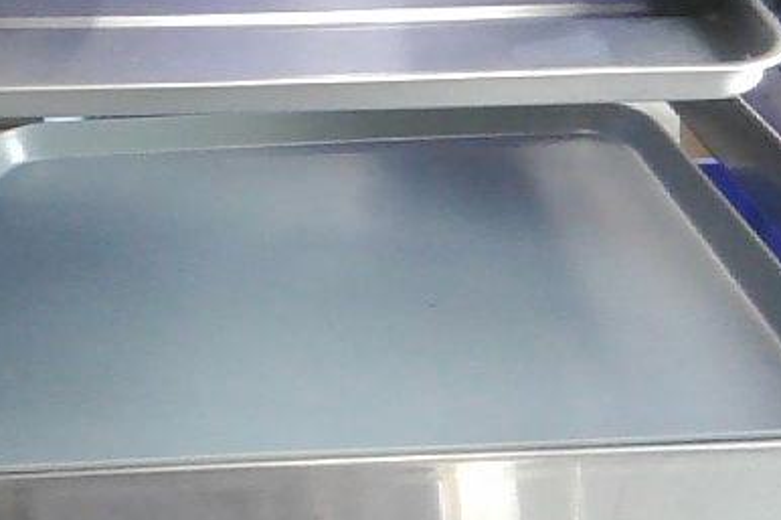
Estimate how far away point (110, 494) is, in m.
0.314
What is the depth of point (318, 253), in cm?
43.8
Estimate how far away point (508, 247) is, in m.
0.436
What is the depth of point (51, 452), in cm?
34.0
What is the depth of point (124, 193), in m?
0.490
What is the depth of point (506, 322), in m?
0.392
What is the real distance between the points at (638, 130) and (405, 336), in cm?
20.8
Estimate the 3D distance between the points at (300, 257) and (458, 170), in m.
0.110
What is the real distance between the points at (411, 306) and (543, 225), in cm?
9.0
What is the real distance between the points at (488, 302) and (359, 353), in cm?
6.3
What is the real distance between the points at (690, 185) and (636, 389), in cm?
14.3
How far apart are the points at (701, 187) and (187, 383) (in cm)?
25.7
